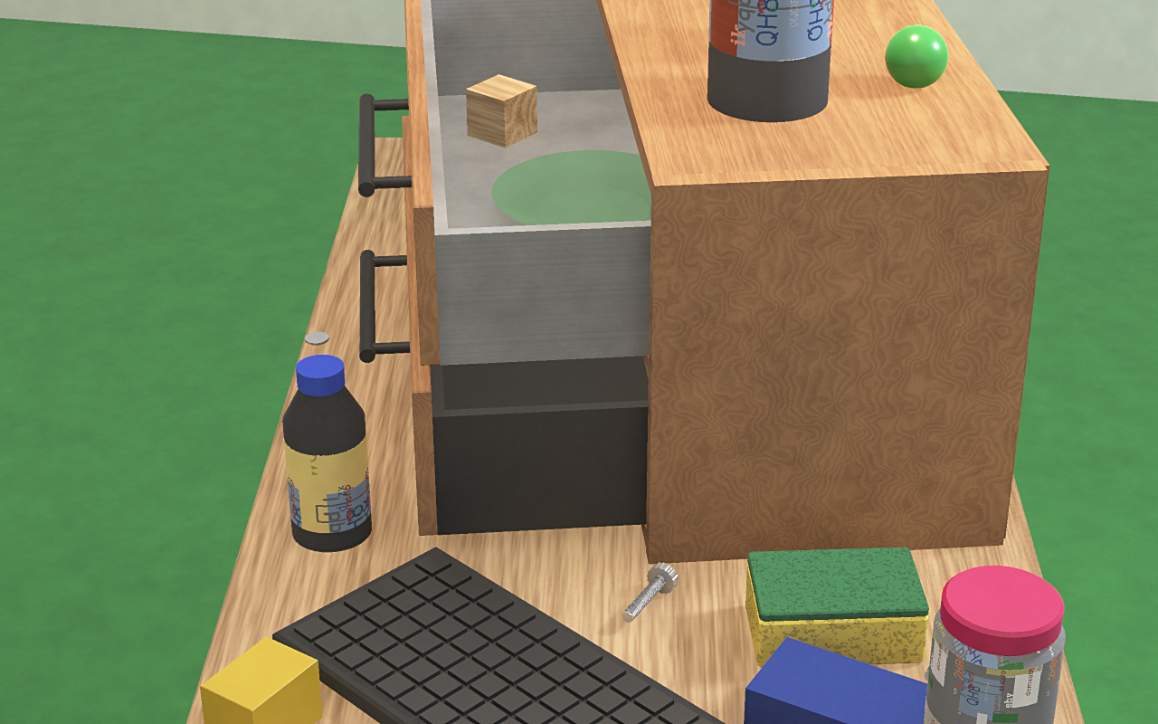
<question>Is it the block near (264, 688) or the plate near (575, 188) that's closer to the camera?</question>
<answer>The block is closer to the camera.</answer>
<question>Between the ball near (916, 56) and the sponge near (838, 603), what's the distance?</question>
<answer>Straight line: 0.35 metres.</answer>
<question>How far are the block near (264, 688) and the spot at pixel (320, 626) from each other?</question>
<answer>It's about 0.09 metres.</answer>
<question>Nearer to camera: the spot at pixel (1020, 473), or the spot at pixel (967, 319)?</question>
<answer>The spot at pixel (967, 319) is closer to the camera.</answer>
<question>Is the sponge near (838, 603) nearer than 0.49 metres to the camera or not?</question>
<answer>No.</answer>
